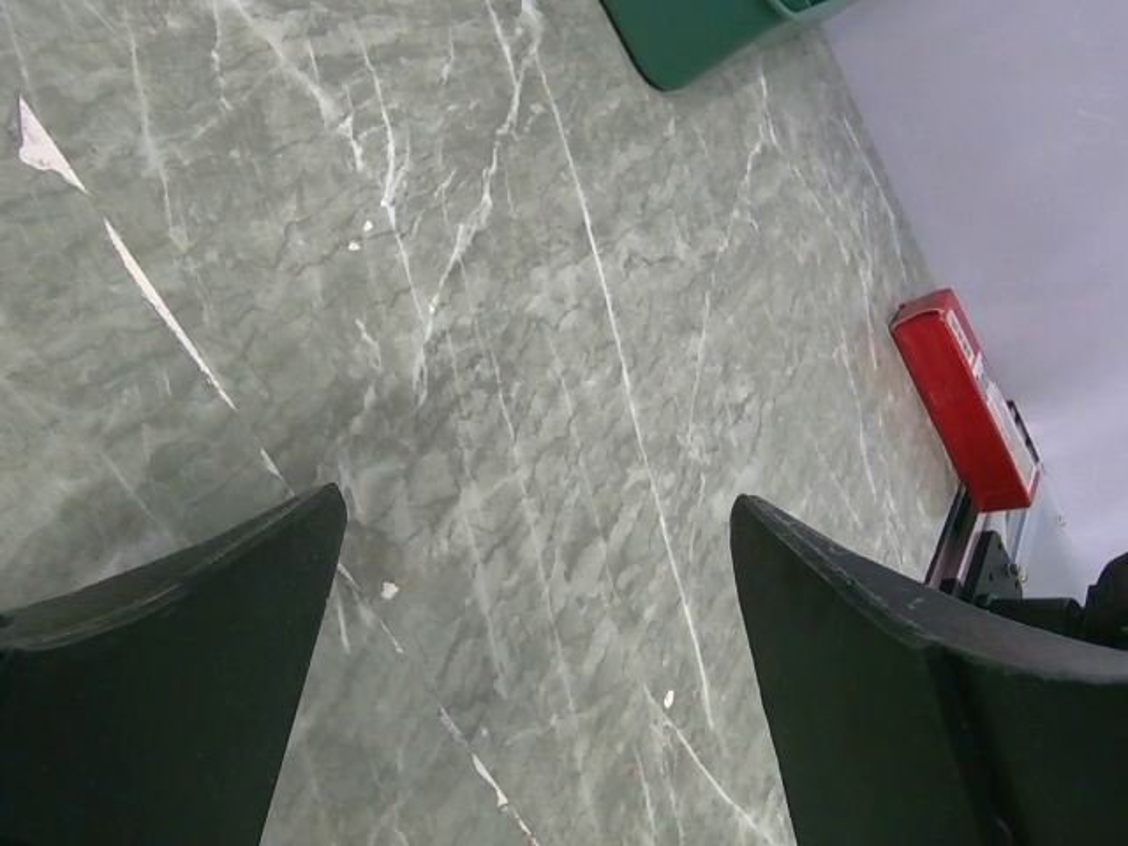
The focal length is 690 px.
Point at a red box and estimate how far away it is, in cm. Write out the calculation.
Location: (993, 453)
Endpoints: (914, 301), (1018, 506)
Apparent size = √((1018 - 914)² + (506 - 301)²) = 230 px
Physical size ≈ 19.1 cm
Depth = focal length · physical size / apparent size = 690 · 19.1 / 230 = 57.3 cm
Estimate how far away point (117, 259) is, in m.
0.20
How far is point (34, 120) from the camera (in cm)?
18.9
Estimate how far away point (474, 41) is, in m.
0.31
